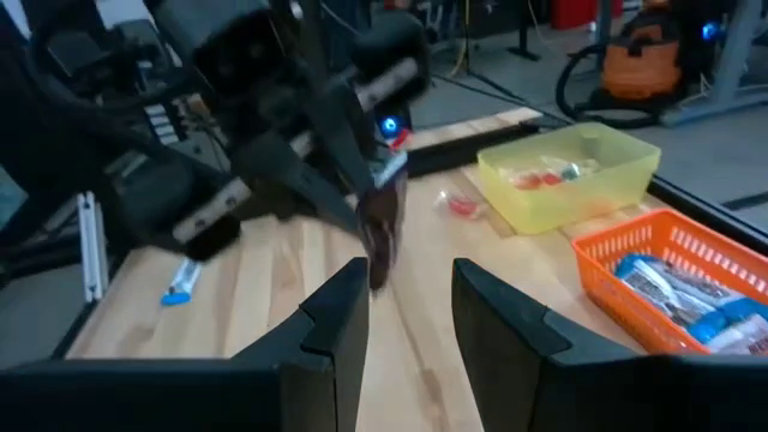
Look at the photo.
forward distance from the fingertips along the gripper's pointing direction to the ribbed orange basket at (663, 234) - 252 mm
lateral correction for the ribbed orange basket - Right 262 mm
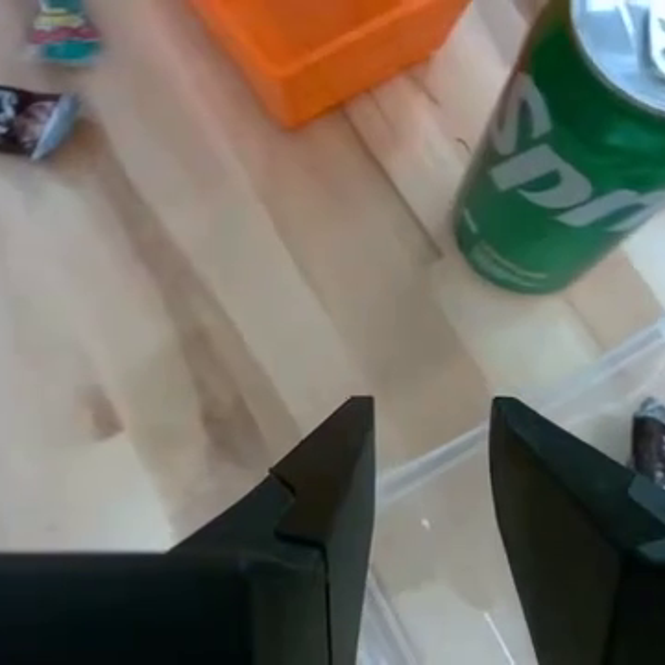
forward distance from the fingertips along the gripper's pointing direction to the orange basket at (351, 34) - 146 mm
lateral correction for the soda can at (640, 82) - Right 49 mm
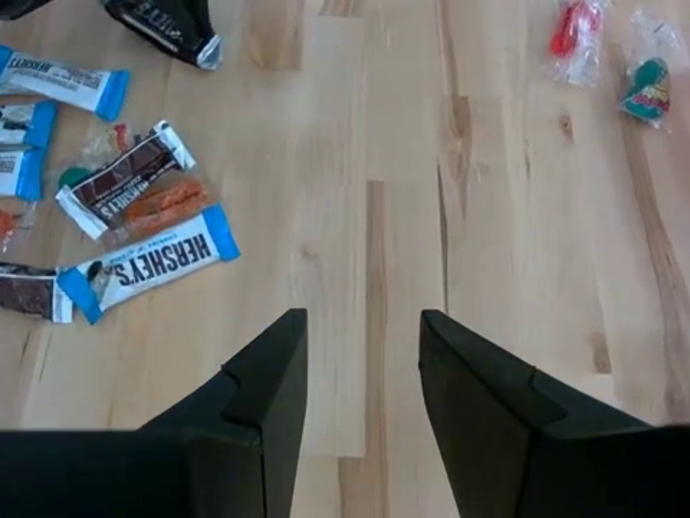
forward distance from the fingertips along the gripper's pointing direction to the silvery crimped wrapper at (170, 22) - 234 mm
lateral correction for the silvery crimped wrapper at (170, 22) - Left 113 mm
